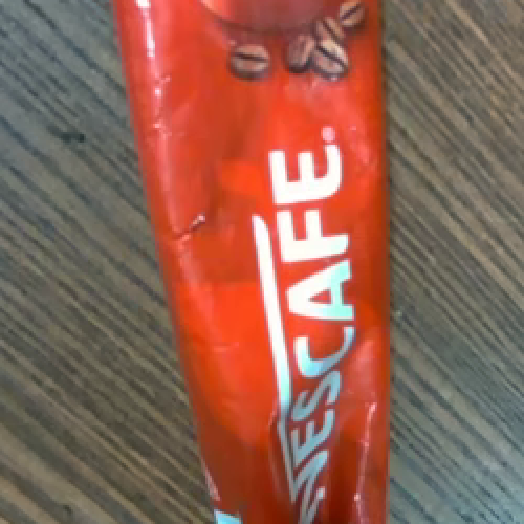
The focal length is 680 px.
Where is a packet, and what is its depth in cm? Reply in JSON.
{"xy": [250, 36], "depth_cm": 7.2}
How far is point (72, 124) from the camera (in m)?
0.083
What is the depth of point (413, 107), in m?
0.085
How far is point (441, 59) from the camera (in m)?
0.084
